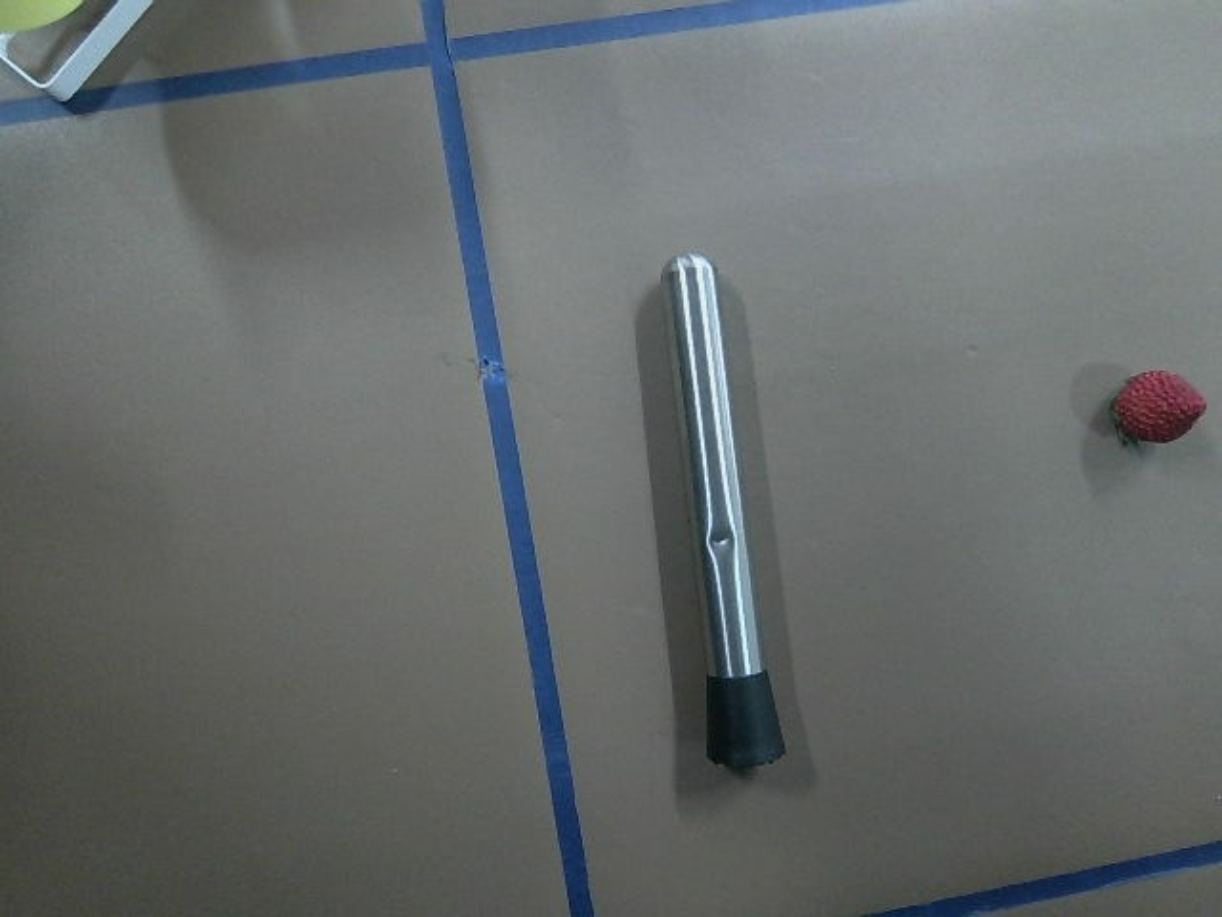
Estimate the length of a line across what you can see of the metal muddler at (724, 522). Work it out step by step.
Real size ≈ 20.7 cm
Endpoints: (699, 255), (747, 767)
Apparent size = √((747 - 699)² + (767 - 255)²) = 514 px
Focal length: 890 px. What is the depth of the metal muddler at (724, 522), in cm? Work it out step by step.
Distance from the camera = focal length · real size / apparent size = 890 · 20.7 / 514 = 35.8 cm
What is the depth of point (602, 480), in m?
0.375
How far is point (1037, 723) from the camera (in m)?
0.388
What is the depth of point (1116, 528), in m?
0.391
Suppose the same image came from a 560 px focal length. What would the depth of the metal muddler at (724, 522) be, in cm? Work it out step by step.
Distance from the camera = focal length · real size / apparent size = 560 · 20.7 / 514 = 22.6 cm
